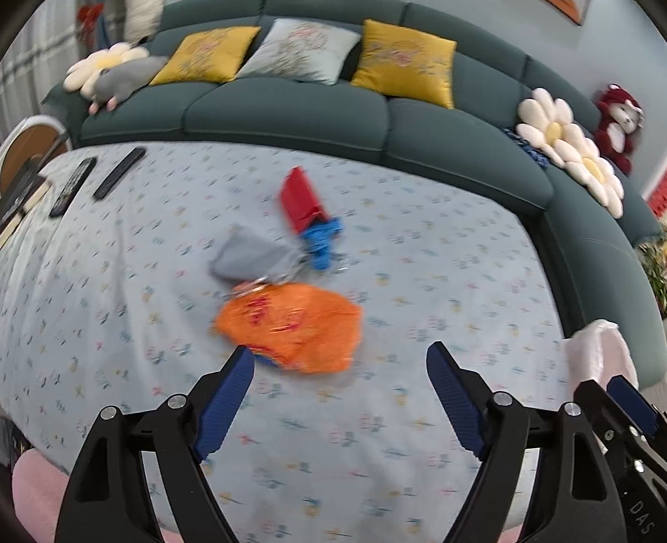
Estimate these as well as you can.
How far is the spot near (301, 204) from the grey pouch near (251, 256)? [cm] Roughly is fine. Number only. 9
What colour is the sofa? The sofa is dark green.
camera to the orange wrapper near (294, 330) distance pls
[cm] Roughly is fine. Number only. 24
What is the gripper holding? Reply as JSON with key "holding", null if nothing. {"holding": null}
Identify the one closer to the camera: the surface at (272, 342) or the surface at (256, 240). surface at (272, 342)
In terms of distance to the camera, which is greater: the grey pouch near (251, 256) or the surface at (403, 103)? surface at (403, 103)
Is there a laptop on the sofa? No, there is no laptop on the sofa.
